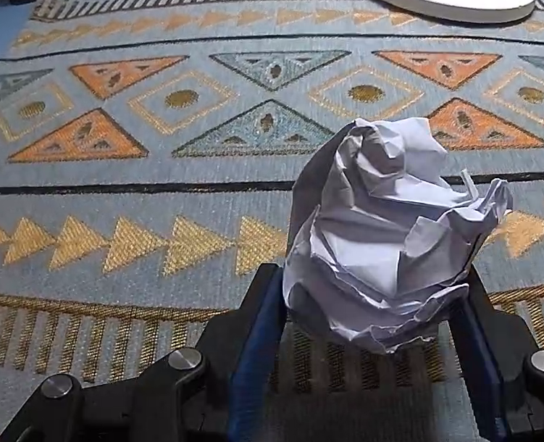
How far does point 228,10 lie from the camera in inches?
11.47

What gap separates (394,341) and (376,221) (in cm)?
2.6

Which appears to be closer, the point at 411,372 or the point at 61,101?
the point at 411,372

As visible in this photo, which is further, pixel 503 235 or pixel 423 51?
pixel 423 51

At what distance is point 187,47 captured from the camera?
0.858ft

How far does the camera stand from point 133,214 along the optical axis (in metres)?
0.181

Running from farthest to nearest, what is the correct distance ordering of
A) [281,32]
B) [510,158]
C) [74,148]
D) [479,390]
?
[281,32], [74,148], [510,158], [479,390]

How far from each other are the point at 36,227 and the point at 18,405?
0.079 metres

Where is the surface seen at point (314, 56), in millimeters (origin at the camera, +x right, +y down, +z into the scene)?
(23, -95, 246)

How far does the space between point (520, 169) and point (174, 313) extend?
15.9 cm

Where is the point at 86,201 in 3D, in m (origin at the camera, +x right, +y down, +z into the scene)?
(-0.084, -0.007, 0.188)

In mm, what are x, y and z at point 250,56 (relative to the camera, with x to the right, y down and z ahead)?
(-15, -96, 250)

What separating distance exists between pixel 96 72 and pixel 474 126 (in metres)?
0.223

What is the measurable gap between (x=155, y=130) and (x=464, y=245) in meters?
0.167

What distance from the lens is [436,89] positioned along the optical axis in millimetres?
220

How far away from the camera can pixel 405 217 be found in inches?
3.61

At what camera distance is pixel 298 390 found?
0.132m

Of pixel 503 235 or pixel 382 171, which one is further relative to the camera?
pixel 503 235

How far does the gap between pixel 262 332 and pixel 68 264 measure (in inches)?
4.38

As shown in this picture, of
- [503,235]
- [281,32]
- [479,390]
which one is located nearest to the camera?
[479,390]

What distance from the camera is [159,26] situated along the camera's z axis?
284mm

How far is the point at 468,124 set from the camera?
200 mm

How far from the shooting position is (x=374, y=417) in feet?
0.406
